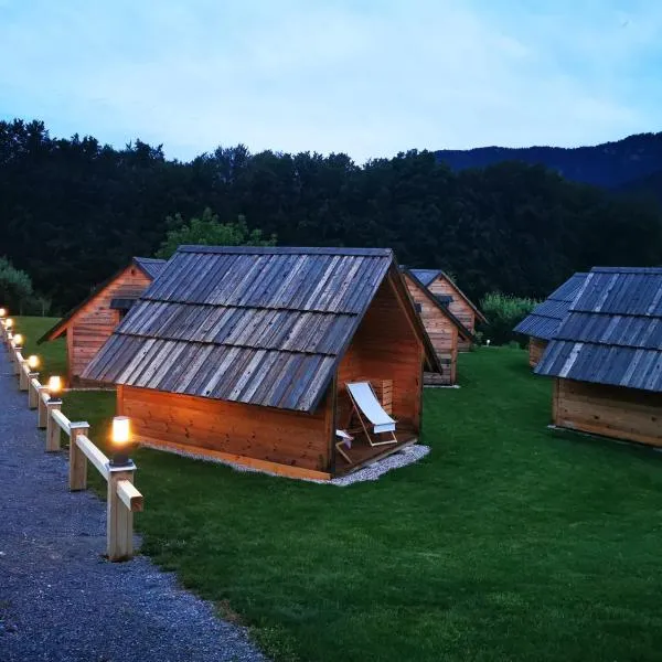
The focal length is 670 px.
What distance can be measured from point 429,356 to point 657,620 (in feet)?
32.7

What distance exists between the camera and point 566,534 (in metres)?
9.91

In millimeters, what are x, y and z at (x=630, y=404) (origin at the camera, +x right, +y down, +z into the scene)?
(7604, 1862, 17109)

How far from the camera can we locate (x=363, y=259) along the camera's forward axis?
559 inches

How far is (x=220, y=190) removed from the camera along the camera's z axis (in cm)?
6162

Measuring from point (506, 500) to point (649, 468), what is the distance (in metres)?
4.99

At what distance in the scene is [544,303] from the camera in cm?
3167

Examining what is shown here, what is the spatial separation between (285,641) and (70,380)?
1686cm

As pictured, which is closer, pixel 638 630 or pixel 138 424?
pixel 638 630

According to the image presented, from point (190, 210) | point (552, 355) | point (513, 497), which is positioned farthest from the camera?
point (190, 210)

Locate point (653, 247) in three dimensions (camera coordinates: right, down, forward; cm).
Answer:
(3196, -825, 6675)

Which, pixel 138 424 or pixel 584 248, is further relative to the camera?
pixel 584 248

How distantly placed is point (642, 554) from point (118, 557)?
6.64 metres

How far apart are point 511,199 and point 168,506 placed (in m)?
63.9

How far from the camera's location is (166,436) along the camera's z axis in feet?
47.0

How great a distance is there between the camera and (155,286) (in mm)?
16047

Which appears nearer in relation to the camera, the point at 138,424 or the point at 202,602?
the point at 202,602

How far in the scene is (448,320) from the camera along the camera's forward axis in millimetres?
25641

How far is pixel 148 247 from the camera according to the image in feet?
178

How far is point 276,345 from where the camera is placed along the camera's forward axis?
511 inches

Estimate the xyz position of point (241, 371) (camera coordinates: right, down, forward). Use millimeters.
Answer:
(-1713, 767, 12844)

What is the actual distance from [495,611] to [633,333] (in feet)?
42.4

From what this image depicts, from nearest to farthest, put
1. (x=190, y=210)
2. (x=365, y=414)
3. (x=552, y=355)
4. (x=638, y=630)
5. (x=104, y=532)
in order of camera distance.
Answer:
1. (x=638, y=630)
2. (x=104, y=532)
3. (x=365, y=414)
4. (x=552, y=355)
5. (x=190, y=210)
